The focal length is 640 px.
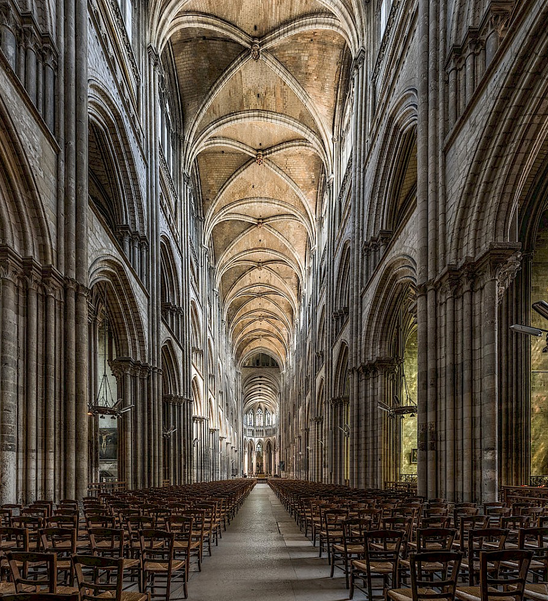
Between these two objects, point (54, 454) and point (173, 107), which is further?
point (173, 107)

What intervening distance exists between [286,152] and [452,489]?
29782 mm

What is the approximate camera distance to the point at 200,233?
42.5 metres

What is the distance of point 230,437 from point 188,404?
35890 mm

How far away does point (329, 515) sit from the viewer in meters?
11.4

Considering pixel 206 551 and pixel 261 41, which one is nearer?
pixel 206 551

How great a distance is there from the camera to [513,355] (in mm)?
18178

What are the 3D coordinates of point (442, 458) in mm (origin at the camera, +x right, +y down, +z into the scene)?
(3516, 3306, 13581)

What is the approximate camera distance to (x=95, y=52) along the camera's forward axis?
16108 mm

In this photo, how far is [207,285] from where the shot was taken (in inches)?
1859

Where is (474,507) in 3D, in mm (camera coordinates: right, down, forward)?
(2993, 3087, 9731)

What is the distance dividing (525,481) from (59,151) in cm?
1435

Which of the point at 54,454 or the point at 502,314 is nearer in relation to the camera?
the point at 54,454

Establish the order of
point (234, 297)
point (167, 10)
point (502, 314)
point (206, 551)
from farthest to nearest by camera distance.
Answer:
1. point (234, 297)
2. point (167, 10)
3. point (502, 314)
4. point (206, 551)

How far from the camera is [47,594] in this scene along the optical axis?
3.51 metres

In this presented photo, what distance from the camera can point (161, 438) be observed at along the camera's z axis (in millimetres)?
25234

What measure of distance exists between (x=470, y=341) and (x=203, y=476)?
33.4 meters

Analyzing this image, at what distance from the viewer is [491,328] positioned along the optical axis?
11702mm

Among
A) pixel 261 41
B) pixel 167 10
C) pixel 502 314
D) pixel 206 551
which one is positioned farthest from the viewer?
pixel 261 41

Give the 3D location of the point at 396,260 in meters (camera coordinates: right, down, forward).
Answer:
(3.54, -1.18, 18.50)

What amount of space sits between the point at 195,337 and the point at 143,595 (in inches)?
1383

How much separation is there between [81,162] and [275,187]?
3015 centimetres

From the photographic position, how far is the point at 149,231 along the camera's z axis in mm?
23521
